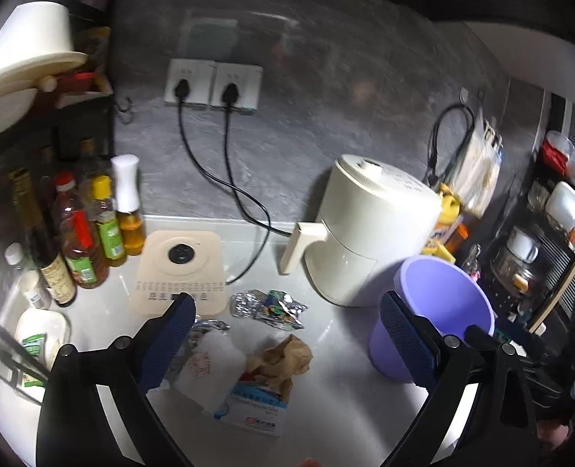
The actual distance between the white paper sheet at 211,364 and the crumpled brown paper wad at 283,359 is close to 10.5 cm.
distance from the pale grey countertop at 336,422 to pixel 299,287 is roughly 27.9 cm
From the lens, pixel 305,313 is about 41.8 cm away.
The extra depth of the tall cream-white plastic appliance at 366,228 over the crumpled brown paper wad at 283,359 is 10.1 cm.
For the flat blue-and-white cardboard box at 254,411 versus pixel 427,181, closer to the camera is the flat blue-and-white cardboard box at 254,411.
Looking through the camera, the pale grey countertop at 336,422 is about 24.8 cm away.
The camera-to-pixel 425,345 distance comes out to 6.7 cm.
